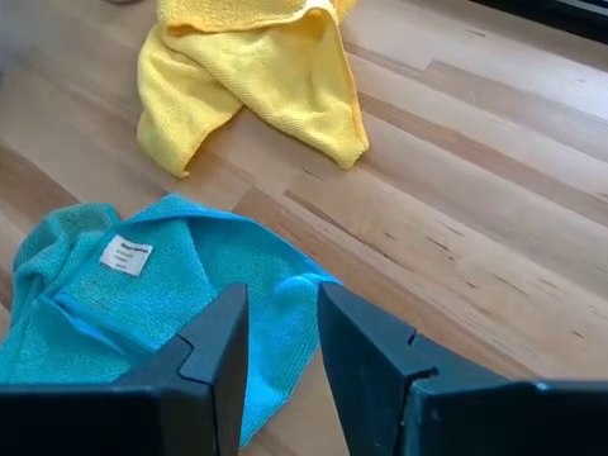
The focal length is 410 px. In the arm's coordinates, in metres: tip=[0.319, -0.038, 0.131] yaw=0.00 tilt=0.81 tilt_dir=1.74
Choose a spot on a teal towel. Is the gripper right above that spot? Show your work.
Teal towel: at (128, 304)
Going straight down, the gripper lands at: (311, 361)
Offset right in the picture ~ -0.102 m
Offset up in the picture ~ 0.031 m
Picture right, in the arm's axes = (cos(yaw), sin(yaw)) = (cos(0.00), sin(0.00)) = (1.000, 0.000)
Picture up, in the arm's axes = (-sin(yaw), cos(yaw)) = (0.000, 1.000)
Move = offset right * picture right + offset up * picture up = -0.102 * (1.000, 0.000) + 0.031 * (0.000, 1.000) = (-0.102, 0.031) m
New position = tip + move = (0.319, -0.038) + (-0.102, 0.031) = (0.217, -0.007) m
Length of the move = sqrt((-0.102)**2 + 0.031**2) = 0.107 m
Lined up (within 0.02 m)? 0.107 >= 0.02, so no
